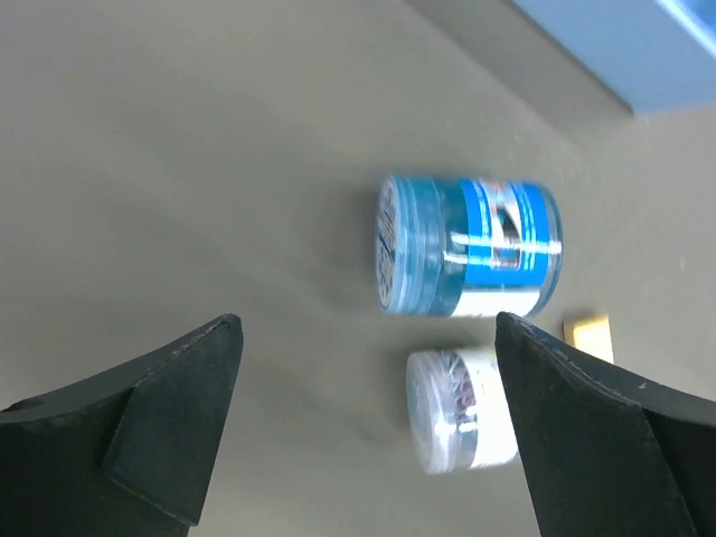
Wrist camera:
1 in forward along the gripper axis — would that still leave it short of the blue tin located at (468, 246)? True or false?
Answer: True
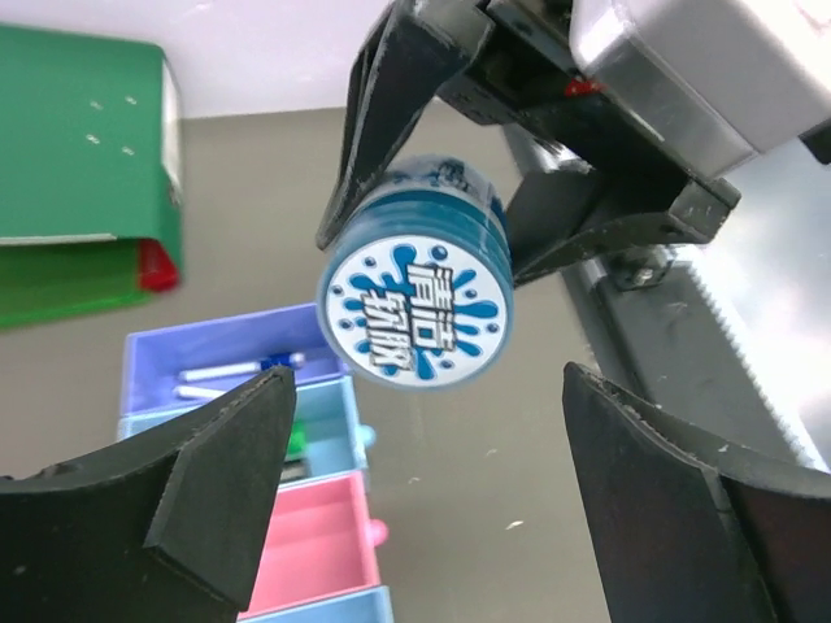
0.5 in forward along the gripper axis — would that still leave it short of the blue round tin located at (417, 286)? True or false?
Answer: True
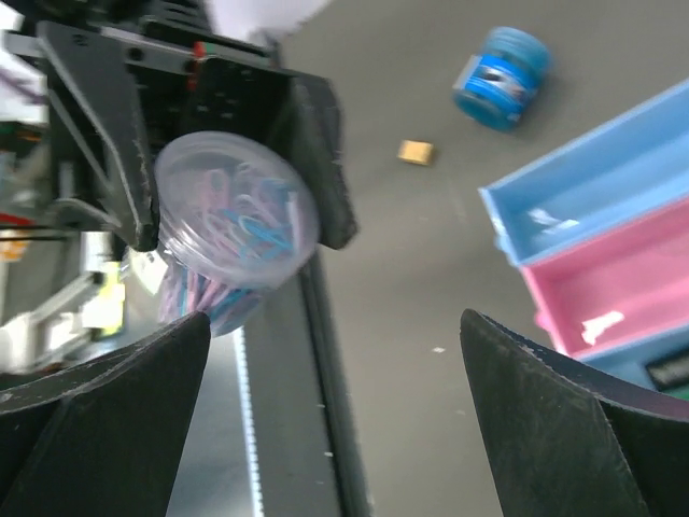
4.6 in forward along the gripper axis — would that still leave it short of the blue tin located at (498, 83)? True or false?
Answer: True
